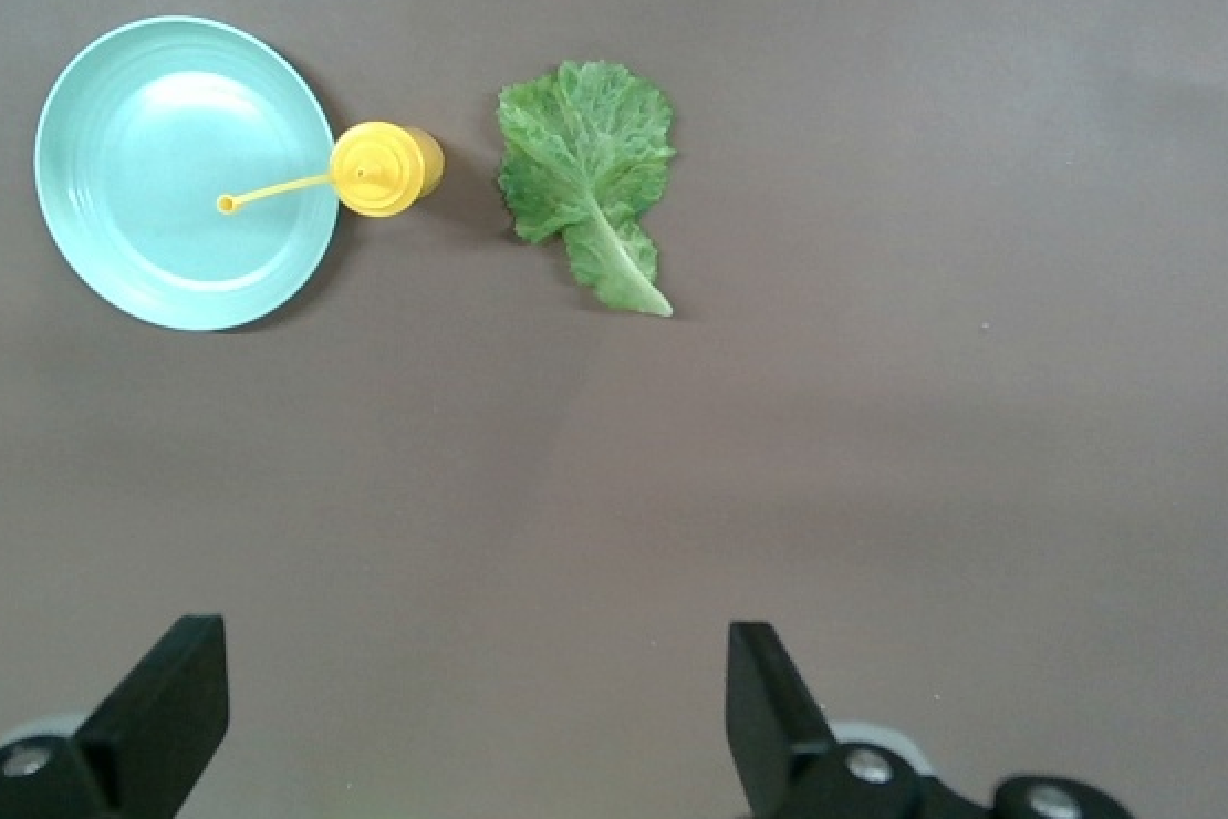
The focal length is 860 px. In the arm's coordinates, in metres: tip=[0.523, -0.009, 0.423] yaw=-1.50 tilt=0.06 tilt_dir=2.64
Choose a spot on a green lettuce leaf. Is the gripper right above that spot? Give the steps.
Green lettuce leaf: pixel (587, 158)
Where the gripper would land: (538, 314)
Error right in the picture ≈ 0.032 m
Error up in the picture ≈ 0.103 m
Picture right, in the arm's axes = (cos(yaw), sin(yaw)) = (cos(-1.50), sin(-1.50)) = (0.071, -0.997)
Picture up, in the arm's axes = (-sin(yaw), cos(yaw)) = (0.997, 0.071)
Move = error right · picture right + error up · picture up = 0.032 · (0.071, -0.997) + 0.103 · (0.997, 0.071) = (0.105, -0.025) m
Goal = tip + move = (0.523, -0.009) + (0.105, -0.025) = (0.628, -0.034) m
Length of the move = √(0.105² + (-0.025)²) = 0.108 m
Lined up (within 0.02 m)? 0.108 ≥ 0.02, so no
